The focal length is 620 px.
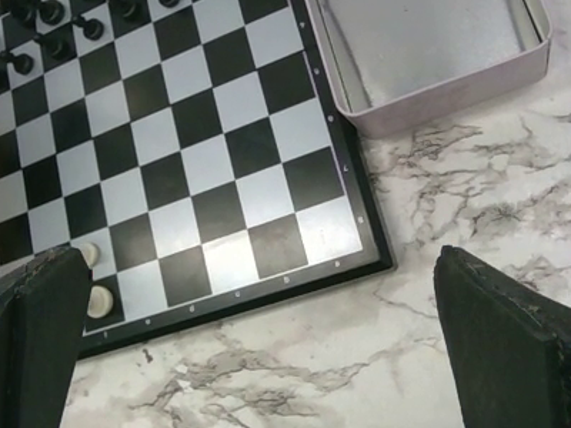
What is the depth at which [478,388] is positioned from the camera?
11.9cm

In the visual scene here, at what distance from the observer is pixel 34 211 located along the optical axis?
1.410ft

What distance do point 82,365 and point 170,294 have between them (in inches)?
3.58

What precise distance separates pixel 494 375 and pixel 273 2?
0.325 metres

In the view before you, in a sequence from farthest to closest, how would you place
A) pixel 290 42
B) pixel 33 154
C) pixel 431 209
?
pixel 33 154
pixel 290 42
pixel 431 209

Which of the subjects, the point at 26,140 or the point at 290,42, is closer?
the point at 290,42

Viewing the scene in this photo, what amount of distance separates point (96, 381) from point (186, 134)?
0.174 meters

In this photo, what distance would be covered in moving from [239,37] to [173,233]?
0.131 meters

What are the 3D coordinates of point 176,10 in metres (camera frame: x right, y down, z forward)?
(-0.074, -0.137, 0.411)

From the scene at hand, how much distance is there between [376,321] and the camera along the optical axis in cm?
35.5

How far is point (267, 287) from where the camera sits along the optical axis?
0.363 metres

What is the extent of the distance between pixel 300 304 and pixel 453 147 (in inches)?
5.02

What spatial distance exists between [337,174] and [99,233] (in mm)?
165

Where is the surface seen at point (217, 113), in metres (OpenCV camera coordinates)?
(-0.043, -0.064, 0.390)

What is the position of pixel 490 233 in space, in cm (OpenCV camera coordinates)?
(11.2, 1.0, 34.0)

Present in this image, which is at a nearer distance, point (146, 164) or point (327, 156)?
point (327, 156)

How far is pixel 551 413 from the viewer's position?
87 millimetres

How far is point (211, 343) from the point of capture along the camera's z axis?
15.30 inches

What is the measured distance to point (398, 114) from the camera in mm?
335

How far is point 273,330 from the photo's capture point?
376mm

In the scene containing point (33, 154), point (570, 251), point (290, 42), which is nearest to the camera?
point (570, 251)

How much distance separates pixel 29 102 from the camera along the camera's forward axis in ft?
1.462

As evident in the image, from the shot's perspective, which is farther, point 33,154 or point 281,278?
point 33,154
